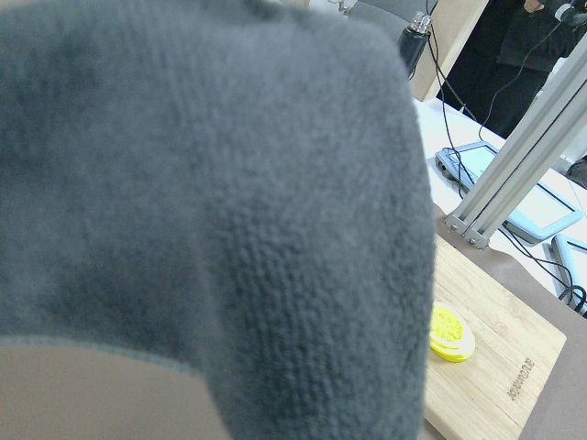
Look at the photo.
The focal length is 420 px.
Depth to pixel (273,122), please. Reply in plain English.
Along the camera's viewing axis, pixel (273,122) is 84 millimeters out.

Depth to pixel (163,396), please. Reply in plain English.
Along the camera's viewing axis, pixel (163,396) is 358 millimeters out.

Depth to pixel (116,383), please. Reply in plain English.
Along the camera's viewing axis, pixel (116,383) is 355 millimeters out.

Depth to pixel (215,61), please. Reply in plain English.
Along the camera's viewing axis, pixel (215,61) is 82 millimeters out.

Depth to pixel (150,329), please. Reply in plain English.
Along the camera's viewing axis, pixel (150,329) is 105 millimeters out.

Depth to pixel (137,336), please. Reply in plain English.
Along the camera's viewing axis, pixel (137,336) is 106 millimeters out.

